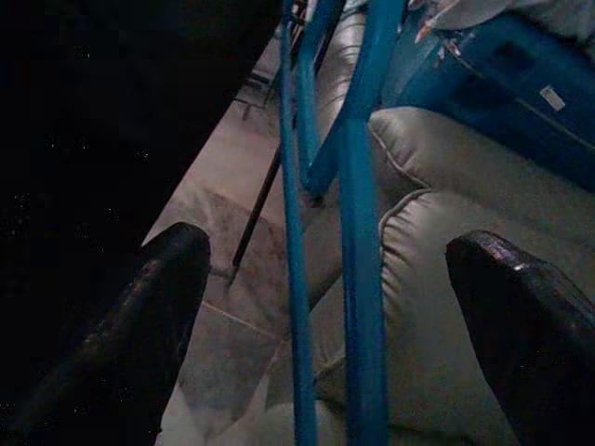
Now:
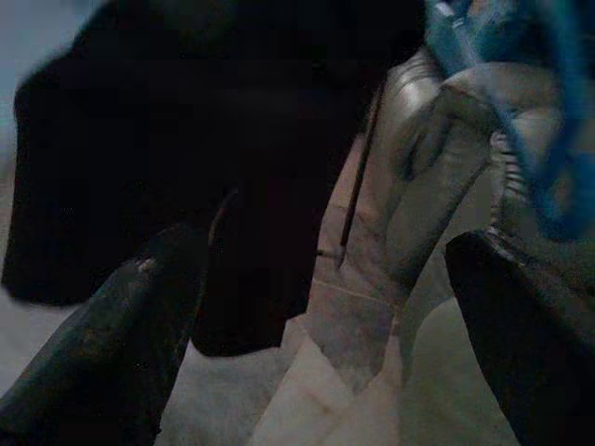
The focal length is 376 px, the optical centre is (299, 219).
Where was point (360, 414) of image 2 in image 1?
out of view
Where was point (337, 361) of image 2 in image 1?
[195, 400]
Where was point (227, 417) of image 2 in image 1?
out of view
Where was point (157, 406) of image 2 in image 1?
on the gripper
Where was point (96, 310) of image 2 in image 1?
on the gripper
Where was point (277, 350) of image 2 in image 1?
hidden
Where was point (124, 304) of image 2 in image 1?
on the gripper
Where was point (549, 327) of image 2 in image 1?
on the gripper
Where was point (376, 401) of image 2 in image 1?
out of view
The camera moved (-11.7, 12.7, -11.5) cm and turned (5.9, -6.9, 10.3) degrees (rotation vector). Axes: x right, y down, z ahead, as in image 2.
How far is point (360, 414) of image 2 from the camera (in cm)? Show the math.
In image 1: out of view, so can't triangulate
Estimated depth ≈ 71.0 cm
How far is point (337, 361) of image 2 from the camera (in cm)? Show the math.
In image 1: (195, 400)
Lens distortion: small
Corrected for the turn = (195, 400) rotated by (-5.9, 6.9, -10.3) degrees = (276, 458)
Shift in y = 458 − 361 = 97 px
Pixels from centre = 458 − 219 = 239 px
Depth = (focal length × move down − pixels from centre × move ahead) ÷ shift = (376 × 12.7 − 239 × (-11.5)) ÷ 97 = (4775.2 − (-2748.5)) ÷ 97 = 7523.7 ÷ 97 = 77.6 cm
